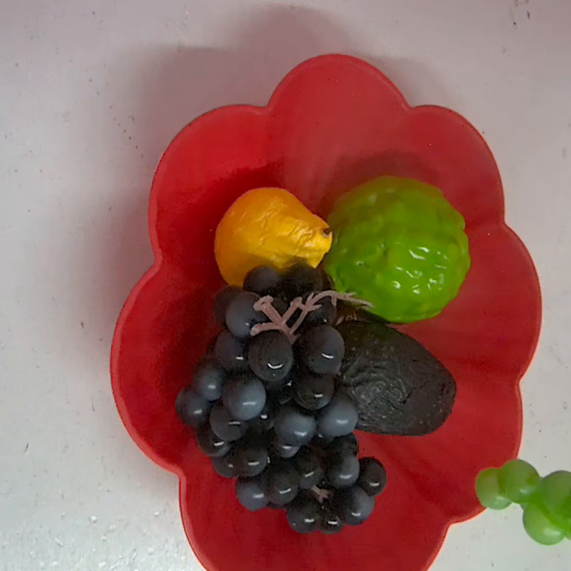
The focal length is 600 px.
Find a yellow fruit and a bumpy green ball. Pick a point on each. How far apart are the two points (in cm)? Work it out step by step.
Yellow fruit: at (270, 231), depth ≈ 27.7 cm
Bumpy green ball: at (395, 261), depth ≈ 29.2 cm
Offset in the image plane ≈ 6.3 cm
Depth offset = 29.2 − 27.7 = 1.5 cm
Straight-line distance = √(offset in the image plane² + depth offset²) = √(6.3² + 1.5²) = 6.5 cm
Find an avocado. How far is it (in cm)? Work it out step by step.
Position in the image: (401, 387)
Opposite edges: (396, 330), (396, 434)
Apparent size = 434 − 330 = 104 px
Real size ≈ 5.0 cm
Depth = focal length × real size / apparent size = 600 × 5.0 / 104 = 28.8 cm
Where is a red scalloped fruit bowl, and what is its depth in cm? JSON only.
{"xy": [336, 131], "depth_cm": 32.3}
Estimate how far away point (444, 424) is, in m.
0.358
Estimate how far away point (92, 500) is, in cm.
29.1
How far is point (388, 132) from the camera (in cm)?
32.8
